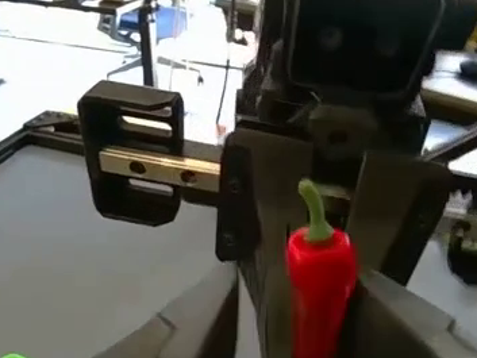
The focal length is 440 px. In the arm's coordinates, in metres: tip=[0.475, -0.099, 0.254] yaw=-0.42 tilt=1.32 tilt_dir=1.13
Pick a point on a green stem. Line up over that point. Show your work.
Green stem: at (320, 231)
Going straight down, the gripper lands at: (292, 286)
Error right in the picture ≈ 0.003 m
Error up in the picture ≈ -0.005 m (measured parallel to the ground, though from here the point appears above the landing spot)
Picture right, in the arm's axes = (cos(yaw), sin(yaw)) = (cos(-0.42), sin(-0.42)) = (0.913, -0.408)
Picture up, in the arm's axes = (-sin(yaw), cos(yaw)) = (0.408, 0.913)
Move = error right · picture right + error up · picture up = 0.003 · (0.913, -0.408) + (-0.005) · (0.408, 0.913) = (0.001, -0.006) m
Goal = tip + move = (0.475, -0.099) + (0.001, -0.006) = (0.476, -0.105) m
Length of the move = √(0.001² + (-0.006)²) = 0.006 m
Already lined up (within 0.02 m)? 0.006 < 0.02, so yes
